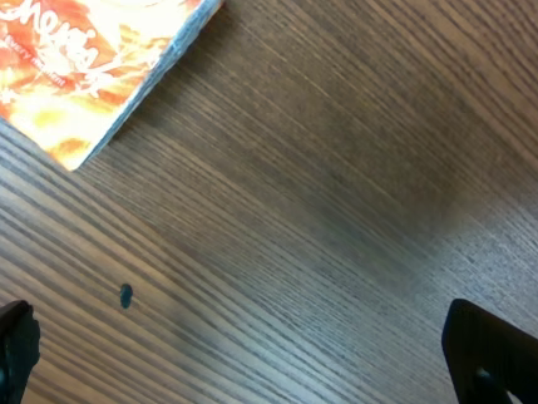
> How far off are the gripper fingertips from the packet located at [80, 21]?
Looks like 93 millimeters.
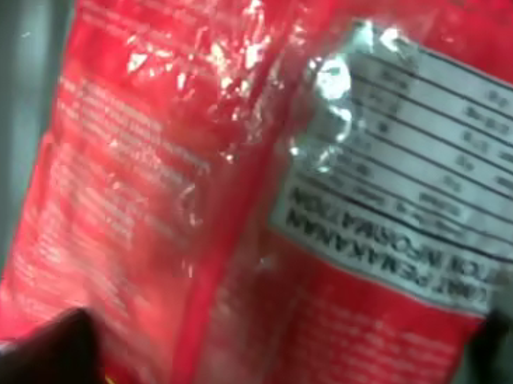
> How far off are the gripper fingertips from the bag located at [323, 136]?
Looks like 51 millimeters.
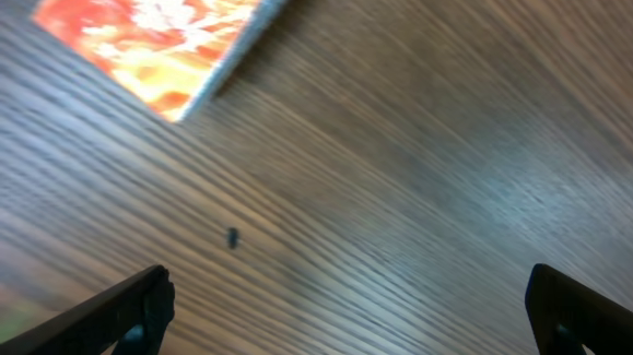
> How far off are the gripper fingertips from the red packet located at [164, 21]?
Looks like 96 millimeters.
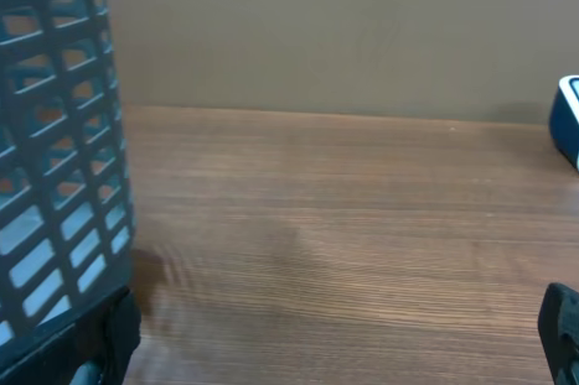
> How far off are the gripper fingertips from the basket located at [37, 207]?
Looks like 186 millimeters.
